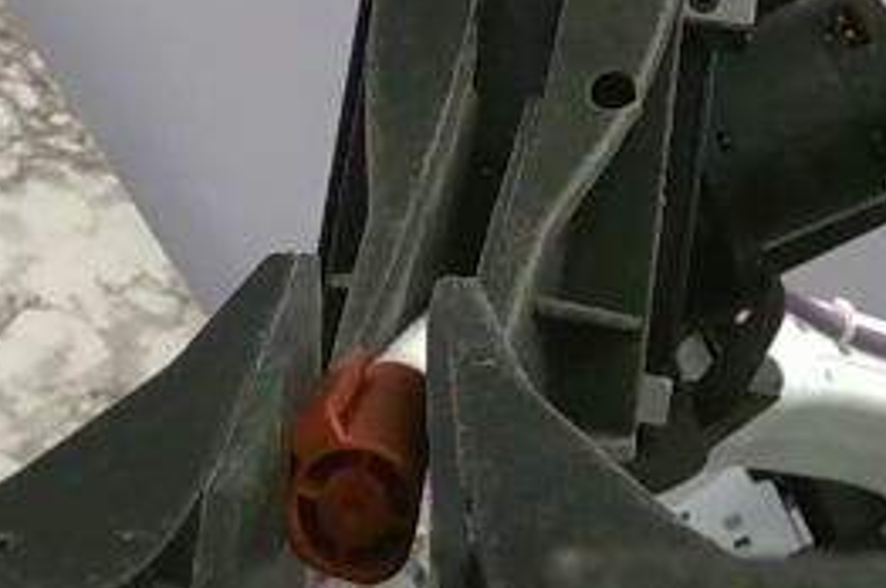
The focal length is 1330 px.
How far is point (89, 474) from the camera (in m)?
0.09
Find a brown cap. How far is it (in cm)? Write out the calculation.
Position in the image: (363, 427)
Edges: (352, 579), (363, 353)
Apparent size = √((363 - 352)² + (579 - 353)²) = 226 px
Physical size ≈ 2.1 cm
Distance = focal length · physical size / apparent size = 1330 · 2.1 / 226 = 12.4 cm
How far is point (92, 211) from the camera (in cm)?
90.1
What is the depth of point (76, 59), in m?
0.98
